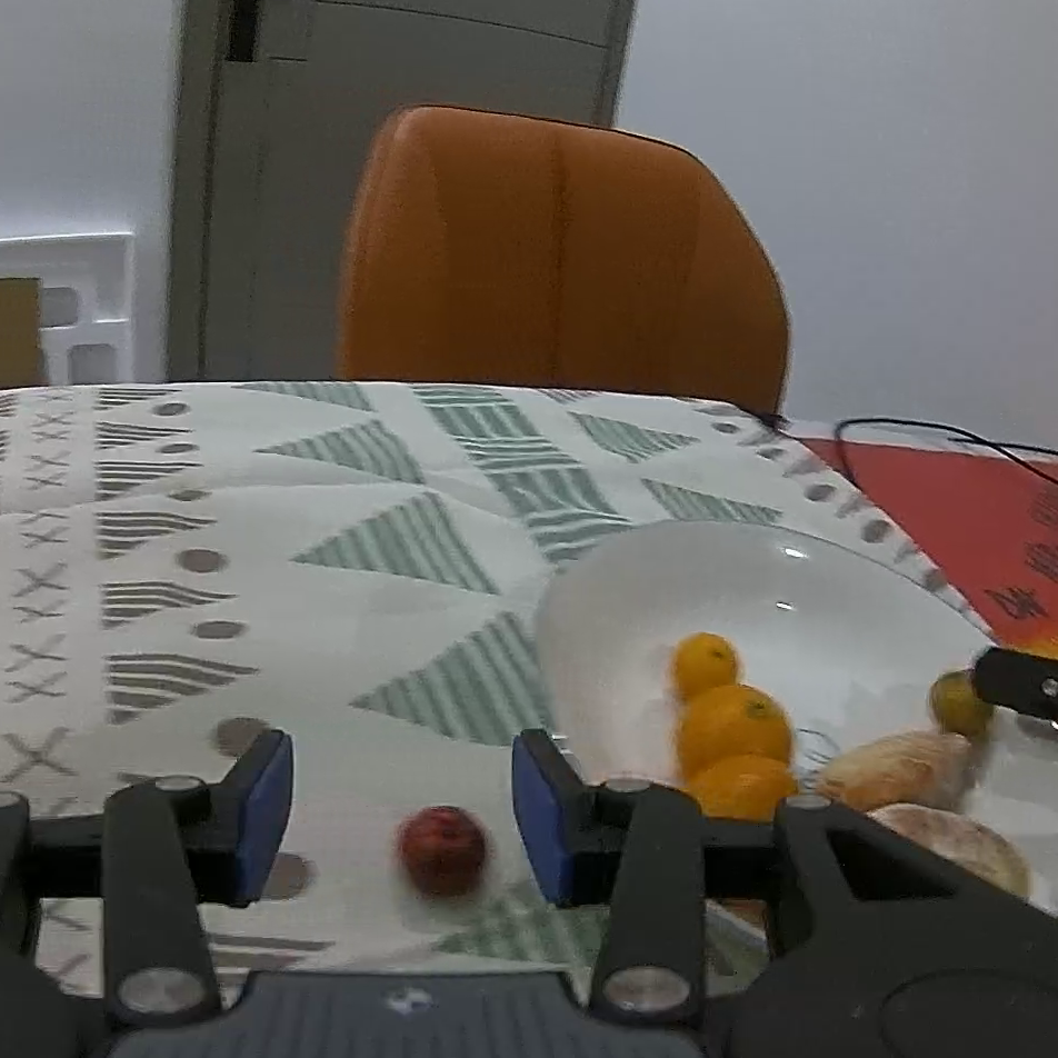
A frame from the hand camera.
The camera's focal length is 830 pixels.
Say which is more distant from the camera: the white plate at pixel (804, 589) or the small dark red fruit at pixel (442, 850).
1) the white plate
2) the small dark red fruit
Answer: 1
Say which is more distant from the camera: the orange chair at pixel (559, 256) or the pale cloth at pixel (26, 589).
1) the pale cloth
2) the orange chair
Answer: 2
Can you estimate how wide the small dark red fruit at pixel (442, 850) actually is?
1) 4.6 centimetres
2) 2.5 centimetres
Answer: 2
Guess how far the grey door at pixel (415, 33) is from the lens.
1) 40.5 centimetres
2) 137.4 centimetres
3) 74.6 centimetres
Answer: 2
